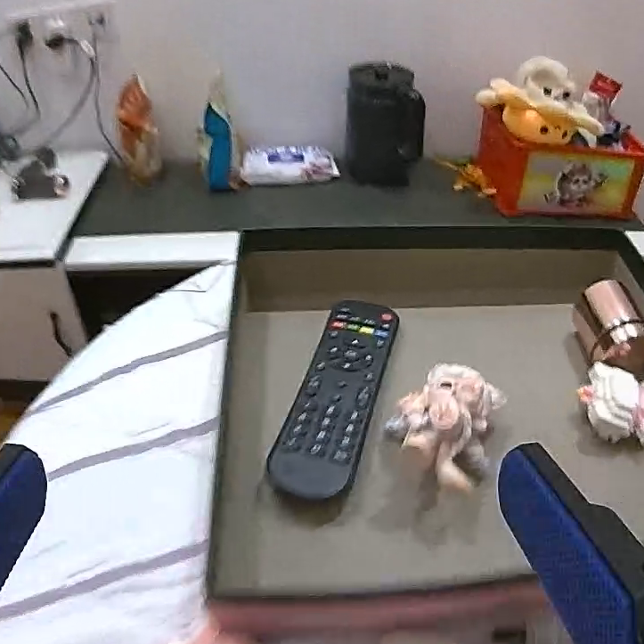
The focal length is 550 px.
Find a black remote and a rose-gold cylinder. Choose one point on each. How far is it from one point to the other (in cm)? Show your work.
Black remote: at (313, 461), depth ≈ 26.5 cm
Rose-gold cylinder: at (609, 325), depth ≈ 30.1 cm
Gap across the image ≈ 20.5 cm
Depth gap = 30.1 - 26.5 = 3.6 cm
Distance = sqrt(gap across the image^2 + depth gap^2) = sqrt(20.5^2 + 3.6^2) = 20.8 cm
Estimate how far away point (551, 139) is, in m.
0.868
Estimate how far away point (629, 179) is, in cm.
92.4
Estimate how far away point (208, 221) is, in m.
1.012
